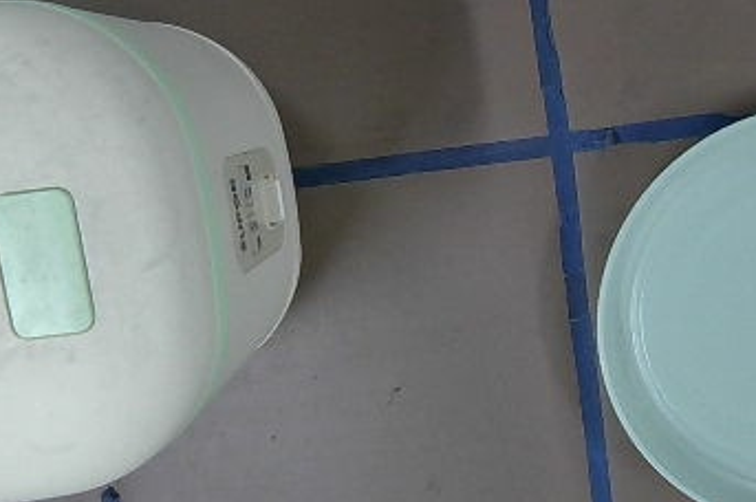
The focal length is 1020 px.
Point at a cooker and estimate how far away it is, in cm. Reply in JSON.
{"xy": [27, 260], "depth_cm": 30.8}
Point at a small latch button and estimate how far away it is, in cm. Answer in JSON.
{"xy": [258, 205], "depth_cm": 38.8}
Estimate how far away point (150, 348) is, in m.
0.318
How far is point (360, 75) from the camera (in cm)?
48.1
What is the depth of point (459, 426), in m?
0.506
